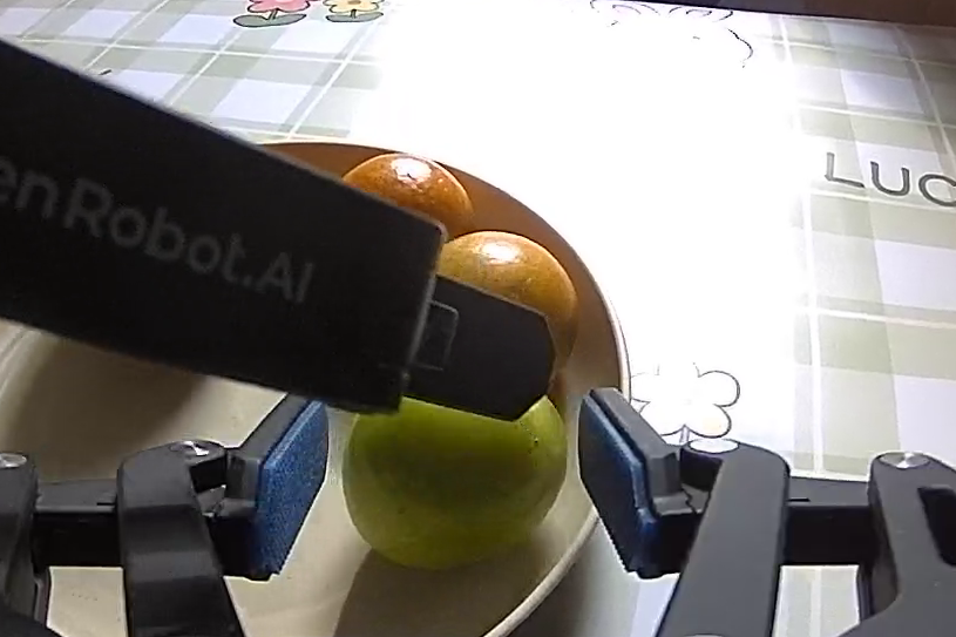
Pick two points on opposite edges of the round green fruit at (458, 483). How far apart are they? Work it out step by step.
True span ≈ 4.5 cm
Opposite edges: (343, 485), (562, 483)
Span in pixels = √((562 − 343)² + (485 − 483)²) = 219 px
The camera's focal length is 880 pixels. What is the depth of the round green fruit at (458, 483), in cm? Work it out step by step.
Depth = focal length × true span / span in pixels = 880 × 4.5 / 219 = 18.1 cm
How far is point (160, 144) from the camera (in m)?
0.060
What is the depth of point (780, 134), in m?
0.328
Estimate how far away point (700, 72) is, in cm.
37.1
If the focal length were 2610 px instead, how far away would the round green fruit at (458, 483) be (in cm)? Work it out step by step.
Depth = focal length × true span / span in pixels = 2610 × 4.5 / 219 = 53.6 cm
